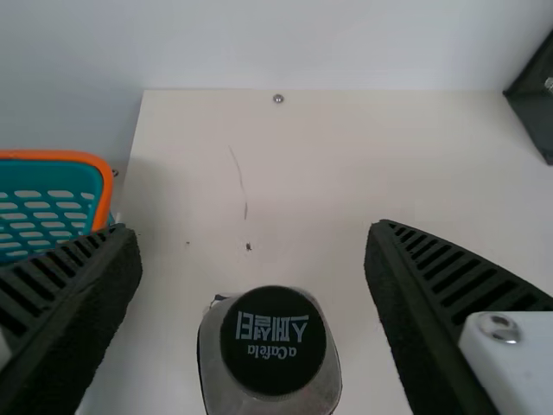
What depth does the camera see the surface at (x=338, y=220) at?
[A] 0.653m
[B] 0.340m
[B]
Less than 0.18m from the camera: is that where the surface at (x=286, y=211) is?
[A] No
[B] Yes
[A]
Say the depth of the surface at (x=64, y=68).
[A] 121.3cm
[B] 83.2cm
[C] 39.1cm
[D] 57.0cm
[C]
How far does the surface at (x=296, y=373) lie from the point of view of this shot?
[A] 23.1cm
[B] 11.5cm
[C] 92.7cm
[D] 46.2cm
[B]
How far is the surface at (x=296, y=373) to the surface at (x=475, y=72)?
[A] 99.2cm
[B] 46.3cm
[B]
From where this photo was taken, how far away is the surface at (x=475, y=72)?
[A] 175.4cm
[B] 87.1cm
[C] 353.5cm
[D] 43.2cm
[D]
